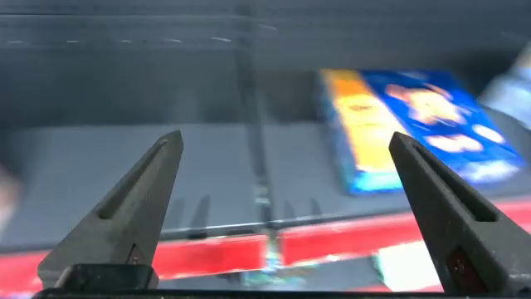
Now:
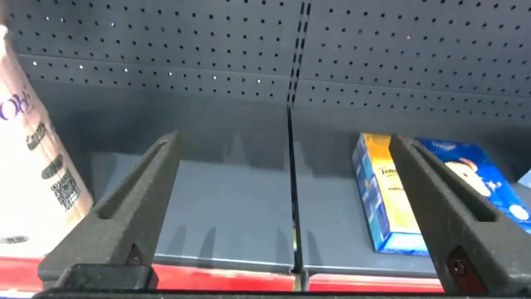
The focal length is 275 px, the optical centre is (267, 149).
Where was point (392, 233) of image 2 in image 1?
[362, 175]
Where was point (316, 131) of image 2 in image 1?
[275, 75]
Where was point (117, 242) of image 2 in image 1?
on the gripper
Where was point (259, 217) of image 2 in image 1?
[219, 176]
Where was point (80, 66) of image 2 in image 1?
out of view
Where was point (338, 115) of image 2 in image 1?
[299, 55]
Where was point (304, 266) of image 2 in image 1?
[277, 221]
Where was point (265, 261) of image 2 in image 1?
[230, 223]
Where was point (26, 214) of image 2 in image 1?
out of view
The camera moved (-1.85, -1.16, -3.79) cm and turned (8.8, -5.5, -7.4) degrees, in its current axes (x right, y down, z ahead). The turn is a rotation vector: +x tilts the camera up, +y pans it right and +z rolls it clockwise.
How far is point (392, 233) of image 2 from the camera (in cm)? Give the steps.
Match in image 1: (362, 175)
Lens distortion: small
Without the rotation = (362, 175) rotated by (-8.8, 5.5, 7.4) degrees = (389, 235)
Disparity in x = 389 - 392 = -3 px, too small to triangulate
Depth ≈ 26.8 cm
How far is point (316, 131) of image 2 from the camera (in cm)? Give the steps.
Match in image 1: (275, 75)
Lens distortion: small
Without the rotation = (275, 75) rotated by (-8.8, 5.5, 7.4) degrees = (308, 122)
Disparity in y = 122 - 131 = -9 px, too small to triangulate
Depth ≈ 43.9 cm
